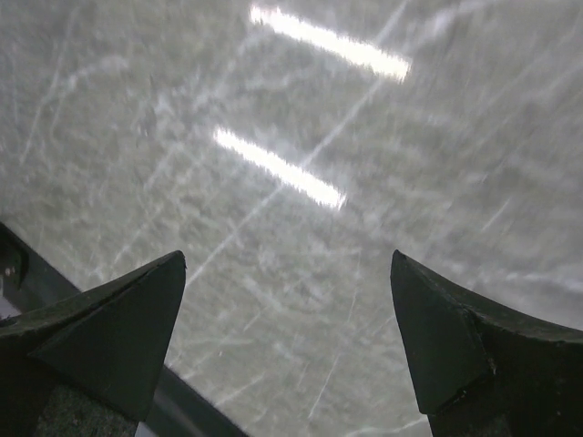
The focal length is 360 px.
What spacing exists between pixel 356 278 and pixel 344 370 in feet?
0.300

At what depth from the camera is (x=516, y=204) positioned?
0.234m

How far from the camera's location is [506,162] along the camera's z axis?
231mm

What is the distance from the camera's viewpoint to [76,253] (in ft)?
1.528

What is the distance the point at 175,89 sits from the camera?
13.23 inches

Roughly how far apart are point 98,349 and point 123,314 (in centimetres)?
1.3

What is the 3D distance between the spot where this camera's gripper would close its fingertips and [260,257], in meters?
0.189

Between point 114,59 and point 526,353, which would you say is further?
point 114,59

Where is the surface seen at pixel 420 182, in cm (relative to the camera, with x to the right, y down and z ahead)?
(8.8, -2.5, 25.8)

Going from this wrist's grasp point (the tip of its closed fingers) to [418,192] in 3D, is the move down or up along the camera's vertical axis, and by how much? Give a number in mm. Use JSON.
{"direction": "up", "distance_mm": 36}

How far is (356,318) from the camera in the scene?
1.000 feet

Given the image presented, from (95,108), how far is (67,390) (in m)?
0.392

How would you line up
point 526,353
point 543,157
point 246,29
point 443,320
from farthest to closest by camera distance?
1. point 246,29
2. point 543,157
3. point 443,320
4. point 526,353

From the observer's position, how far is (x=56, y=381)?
72mm

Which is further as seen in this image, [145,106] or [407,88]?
[145,106]

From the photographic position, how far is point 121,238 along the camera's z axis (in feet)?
1.373

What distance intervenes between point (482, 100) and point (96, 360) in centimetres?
24.7

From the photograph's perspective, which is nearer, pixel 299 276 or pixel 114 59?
pixel 299 276

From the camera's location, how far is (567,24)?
0.203 meters

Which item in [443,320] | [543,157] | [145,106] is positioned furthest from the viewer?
[145,106]

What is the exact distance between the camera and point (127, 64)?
0.355m

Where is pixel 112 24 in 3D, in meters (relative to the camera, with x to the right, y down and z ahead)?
(-0.185, -0.192, 0.352)

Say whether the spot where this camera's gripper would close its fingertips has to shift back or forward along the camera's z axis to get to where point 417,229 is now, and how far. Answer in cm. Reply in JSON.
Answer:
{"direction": "forward", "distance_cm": 11.7}

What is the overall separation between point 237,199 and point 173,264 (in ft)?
0.651

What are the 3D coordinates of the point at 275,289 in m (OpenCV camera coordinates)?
(-0.022, 0.069, 0.336)

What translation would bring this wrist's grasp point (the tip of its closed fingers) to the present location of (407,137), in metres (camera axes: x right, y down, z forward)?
(0.083, -0.075, 0.106)
